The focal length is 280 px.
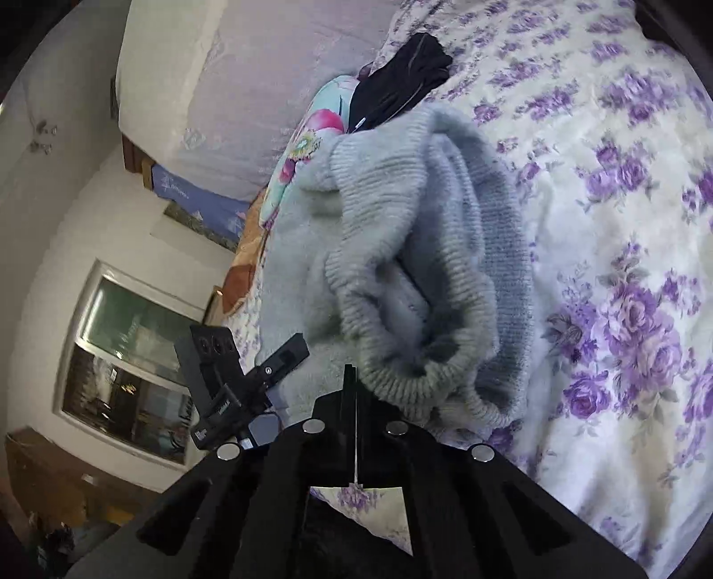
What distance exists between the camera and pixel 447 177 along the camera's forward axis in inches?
3.33

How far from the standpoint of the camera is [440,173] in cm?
8.5

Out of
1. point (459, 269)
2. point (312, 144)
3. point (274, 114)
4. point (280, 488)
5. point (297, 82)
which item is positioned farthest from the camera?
point (274, 114)

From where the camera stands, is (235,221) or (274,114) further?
(235,221)

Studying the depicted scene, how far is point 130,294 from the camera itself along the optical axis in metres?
1.491

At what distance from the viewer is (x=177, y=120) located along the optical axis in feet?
2.678

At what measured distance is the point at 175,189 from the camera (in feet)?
4.735

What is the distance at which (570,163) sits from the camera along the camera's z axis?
0.113 meters

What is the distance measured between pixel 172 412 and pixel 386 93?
7.231 ft

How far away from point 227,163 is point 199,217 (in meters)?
0.792

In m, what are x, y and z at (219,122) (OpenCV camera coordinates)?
(-0.575, -0.753, 0.848)

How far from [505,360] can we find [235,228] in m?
1.868

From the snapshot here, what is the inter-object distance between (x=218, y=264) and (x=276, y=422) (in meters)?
1.916

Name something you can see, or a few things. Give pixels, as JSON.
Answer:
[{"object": "ribbed waistband", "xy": [402, 231]}]

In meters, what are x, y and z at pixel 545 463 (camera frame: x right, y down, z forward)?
(0.077, 0.066, 0.080)

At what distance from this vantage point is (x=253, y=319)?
0.664 meters

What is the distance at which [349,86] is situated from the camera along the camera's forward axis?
25.51 inches
